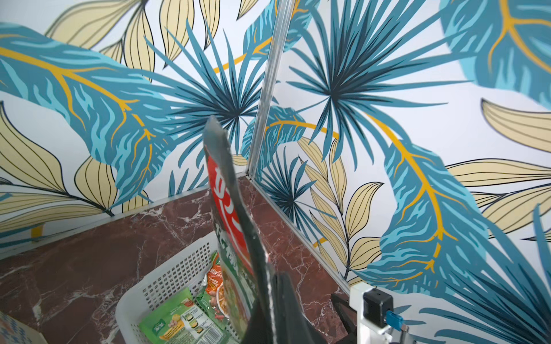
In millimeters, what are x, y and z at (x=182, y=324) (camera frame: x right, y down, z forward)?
(-199, 312, 416)

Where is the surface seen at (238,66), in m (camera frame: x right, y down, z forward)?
(-0.119, -0.319, 0.625)

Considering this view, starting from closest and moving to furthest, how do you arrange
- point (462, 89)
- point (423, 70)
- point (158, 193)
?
1. point (462, 89)
2. point (423, 70)
3. point (158, 193)

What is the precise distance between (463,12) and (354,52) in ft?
0.654

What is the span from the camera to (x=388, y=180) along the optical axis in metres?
0.502

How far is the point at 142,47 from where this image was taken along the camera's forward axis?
17.43 inches

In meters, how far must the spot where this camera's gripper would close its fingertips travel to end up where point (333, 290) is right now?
0.631

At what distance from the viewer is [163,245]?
0.576m

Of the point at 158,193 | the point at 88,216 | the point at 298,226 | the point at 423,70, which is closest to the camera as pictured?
the point at 423,70

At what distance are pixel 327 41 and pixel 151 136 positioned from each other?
56.3 cm

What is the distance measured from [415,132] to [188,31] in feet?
1.935

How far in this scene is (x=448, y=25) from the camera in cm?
35.4

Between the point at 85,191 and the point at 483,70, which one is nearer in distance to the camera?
the point at 483,70

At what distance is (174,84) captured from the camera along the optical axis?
1.741 feet

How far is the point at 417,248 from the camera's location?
0.492m

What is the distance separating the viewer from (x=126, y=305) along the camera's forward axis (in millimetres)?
373

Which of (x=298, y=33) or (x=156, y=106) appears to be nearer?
(x=156, y=106)

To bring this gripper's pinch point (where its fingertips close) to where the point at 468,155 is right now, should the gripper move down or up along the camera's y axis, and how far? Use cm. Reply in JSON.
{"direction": "up", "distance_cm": 7.9}

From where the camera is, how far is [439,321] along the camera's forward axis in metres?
0.502

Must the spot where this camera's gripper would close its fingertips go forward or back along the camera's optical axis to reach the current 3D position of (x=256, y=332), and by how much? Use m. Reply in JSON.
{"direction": "back", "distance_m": 0.036}

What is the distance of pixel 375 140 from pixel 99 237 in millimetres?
799

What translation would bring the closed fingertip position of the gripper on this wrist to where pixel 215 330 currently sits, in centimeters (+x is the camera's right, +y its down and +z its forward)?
(-13.6, 29.3, 34.6)

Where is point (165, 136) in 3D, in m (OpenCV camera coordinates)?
(-0.336, -0.101, 0.593)

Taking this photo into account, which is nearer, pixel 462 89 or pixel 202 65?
pixel 462 89

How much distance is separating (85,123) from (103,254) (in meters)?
0.323

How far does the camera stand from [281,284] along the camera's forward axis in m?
0.082

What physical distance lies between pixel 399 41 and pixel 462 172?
0.939ft
